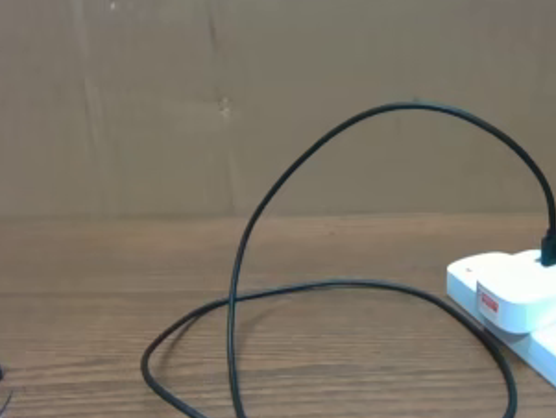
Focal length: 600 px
(1) Of the point at <259, 28> and the point at <202, 357>, which lies nearer to the camera?
Solution: The nearer one is the point at <202, 357>.
(2) Does the camera see the point at <473, 180> at a greater distance than the point at <427, 374>?
Solution: Yes
(3) Straight-line distance, the point at <159, 86> to the point at <202, 357>?
Solution: I get 31.1 cm.
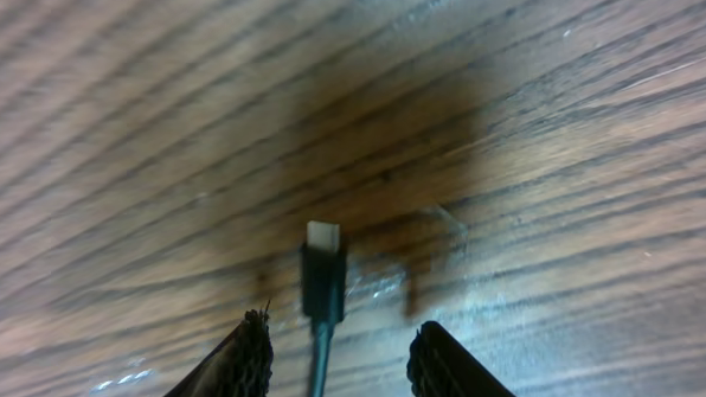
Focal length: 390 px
(4) Of the point at <71, 364> and the point at <435, 391>, which lies nearer to the camera?
Solution: The nearer one is the point at <435, 391>.
(5) Straight-line distance, the point at <387, 33> to the point at <228, 213>?
Solution: I get 6.0 cm.
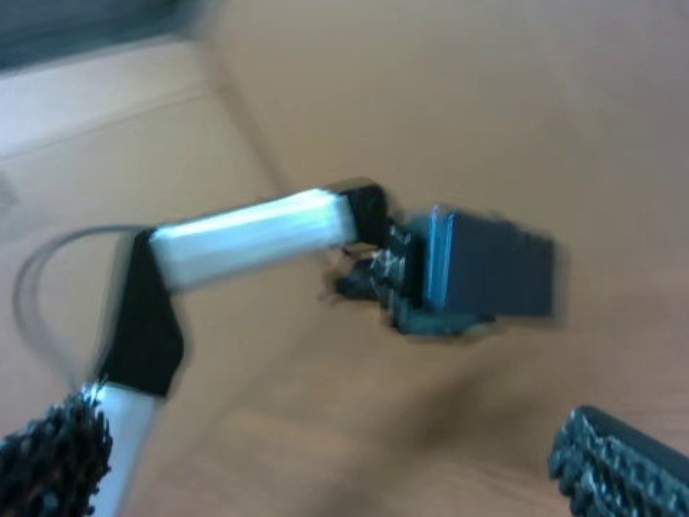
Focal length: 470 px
(6) Of the point at <394, 422> and the point at <19, 365>, which lies nearer to the camera?
Solution: The nearer one is the point at <394, 422>.
(7) Straight-line distance, the point at <0, 33> to the point at <650, 92>?
Solution: I get 106.9 cm.
